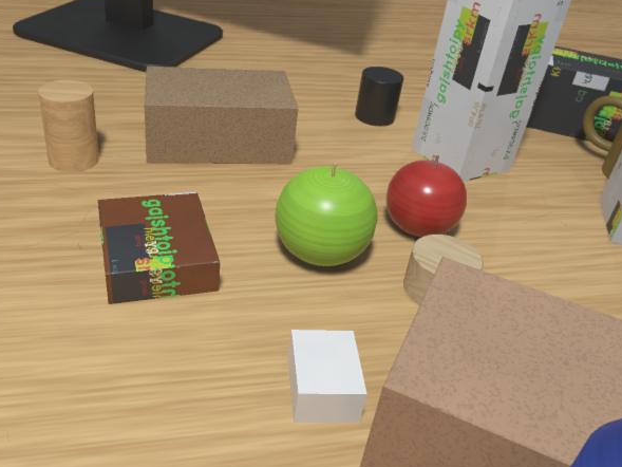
Which one is farther, camera-wise: the cylinder @ 69,125 or the monitor @ 120,26?
Answer: the monitor
What is the direct line distance between the spot at 298,141 and the monitor @ 120,26?
Answer: 32.7 cm
How far from the camera would you say the box @ 156,247 is?
Answer: 42.0 cm
Need the farther of the spot at 436,342 and the spot at 298,141 from the camera.
Answer: the spot at 298,141
Depth estimate for the spot at 377,119, please.
Answer: 66.1 cm
How far from the cylinder @ 69,125 is the box @ 156,247?
Answer: 15.7 cm
